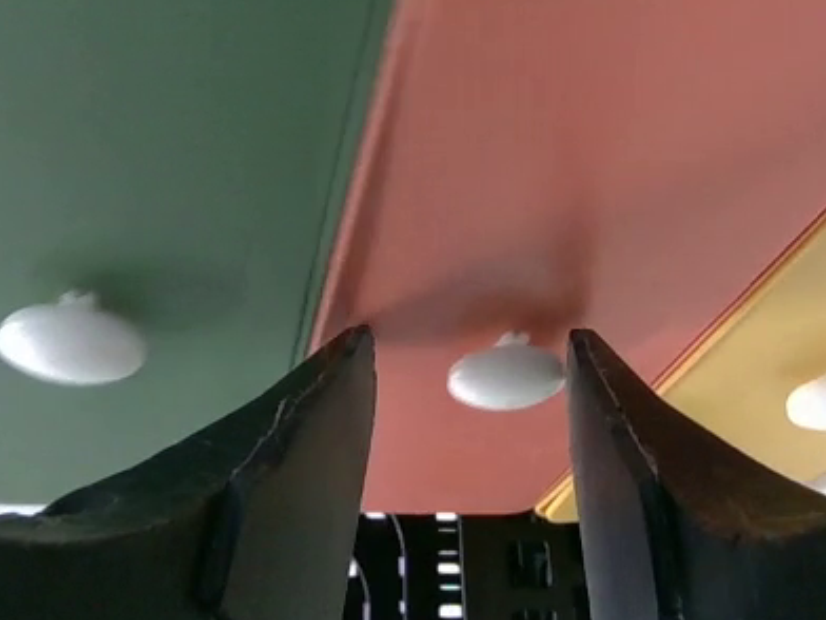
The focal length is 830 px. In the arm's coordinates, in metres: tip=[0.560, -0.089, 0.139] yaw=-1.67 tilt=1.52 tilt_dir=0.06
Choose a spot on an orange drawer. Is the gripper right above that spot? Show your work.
Orange drawer: pixel (650, 119)
Where the gripper would land: (467, 343)
Offset right in the image ≈ 0.059 m
Offset up in the image ≈ 0.008 m
Image right, in the arm's axes = (cos(yaw), sin(yaw)) = (cos(-1.67), sin(-1.67)) = (-0.099, -0.995)
Image up, in the arm's axes = (-sin(yaw), cos(yaw)) = (0.995, -0.099)
Move = offset right × image right + offset up × image up = 0.059 × (-0.099, -0.995) + 0.008 × (0.995, -0.099) = (0.002, -0.059) m
New position = tip + move = (0.560, -0.089) + (0.002, -0.059) = (0.562, -0.148) m
Distance to move = √(0.002² + (-0.059)²) = 0.059 m
Lined up (within 0.02 m)? 0.059 ≥ 0.02, so no
